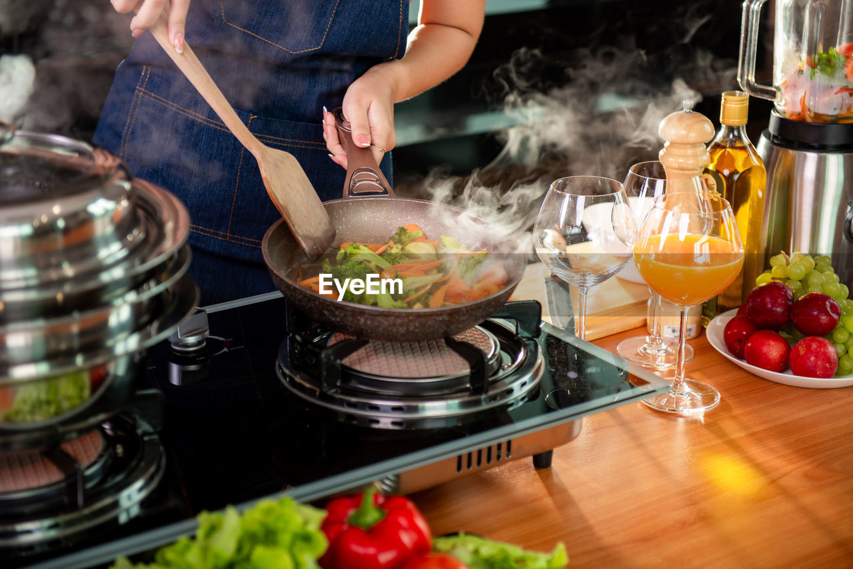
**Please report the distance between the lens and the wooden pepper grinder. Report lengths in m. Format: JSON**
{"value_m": 1.37}

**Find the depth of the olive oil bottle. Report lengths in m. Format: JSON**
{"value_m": 1.45}

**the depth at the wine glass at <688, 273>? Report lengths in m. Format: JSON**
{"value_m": 1.24}

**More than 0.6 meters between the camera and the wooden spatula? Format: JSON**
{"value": true}

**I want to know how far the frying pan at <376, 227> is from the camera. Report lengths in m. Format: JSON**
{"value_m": 1.33}

